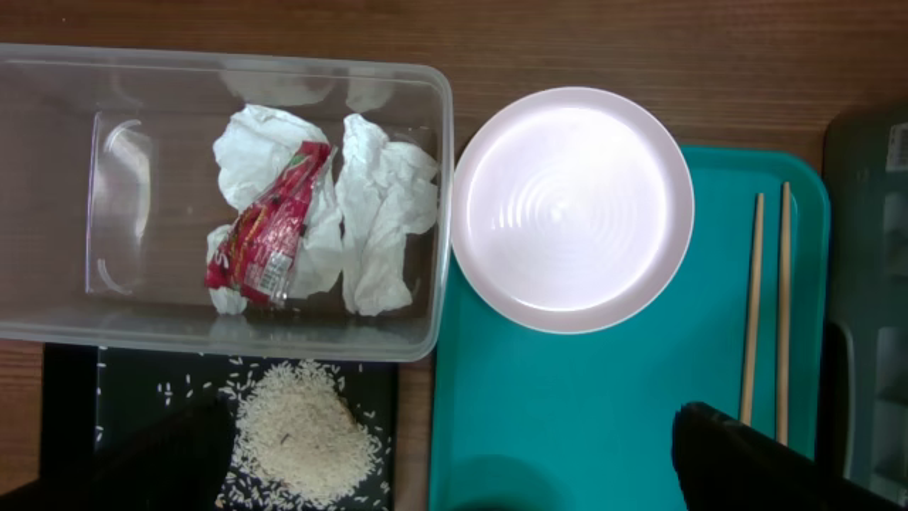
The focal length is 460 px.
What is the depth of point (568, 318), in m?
0.368
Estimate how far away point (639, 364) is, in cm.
37.9
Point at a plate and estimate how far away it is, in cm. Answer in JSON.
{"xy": [572, 222], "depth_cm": 37.2}
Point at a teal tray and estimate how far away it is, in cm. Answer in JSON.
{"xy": [556, 405], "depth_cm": 38.0}
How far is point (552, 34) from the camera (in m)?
0.382
